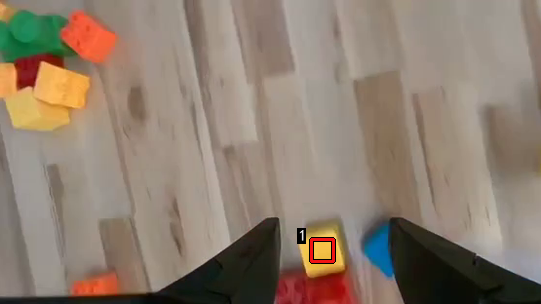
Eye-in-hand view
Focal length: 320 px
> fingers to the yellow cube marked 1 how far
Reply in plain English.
The yellow cube marked 1 is located 13.8 centimetres from the end effector's fingertips.
